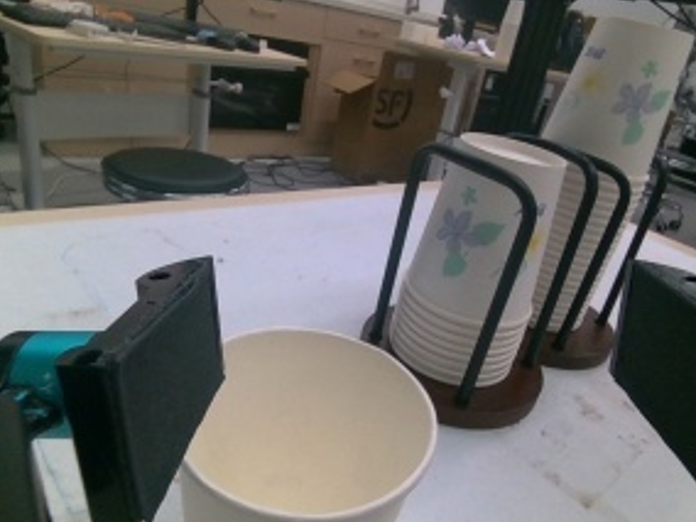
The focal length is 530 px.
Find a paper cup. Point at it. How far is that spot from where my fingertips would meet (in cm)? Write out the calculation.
Where the fingertips would meet: pixel (415, 319), depth ≈ 11.4 cm
Paper cup: pixel (606, 121), depth ≈ 29.5 cm
Forward = object depth - fingertip depth = 29.5 - 11.4 = 18.1 cm
Right of the fingertips ≈ 12.2 cm
Down from the fingertips ≈ -9.8 cm
Total distance = sqrt(forward^2 + right^2 + down^2) = sqrt(18.1^2 + 12.2^2 + (-9.8)^2) = 23.9 cm
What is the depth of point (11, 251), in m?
0.334
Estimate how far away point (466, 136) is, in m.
0.268
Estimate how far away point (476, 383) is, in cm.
28.0
